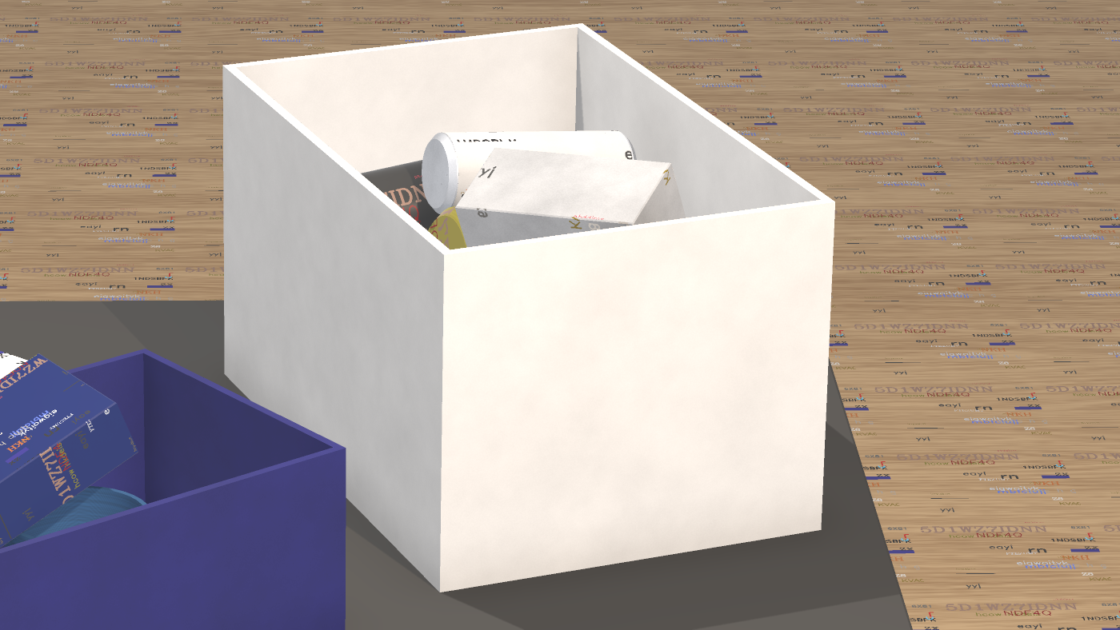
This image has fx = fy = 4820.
Taking depth into account, what's the distance between the spot at x=284, y=570 and the spot at x=1116, y=436 in metres? Just the number.
2.1
Taking depth into account, what's the distance between the spot at x=294, y=213 and the spot at x=270, y=574 in metres? Just the number.
0.3
Taking depth into account, what's the distance between the spot at x=342, y=575 and the spot at x=25, y=494 in metres? Just the number.
0.2
Depth of the spot at x=270, y=574 from the viewer in metres? Just the number.
2.8
Is the spot at x=25, y=494 set back farther from the camera than the spot at x=1116, y=436? Yes or no?
no
Please verify whether the lens is less than 6 meters from the spot at x=284, y=570. Yes or no?
yes
Find the distance between the spot at x=294, y=213 and the camera. Measure in metres. Just the number.
3.1
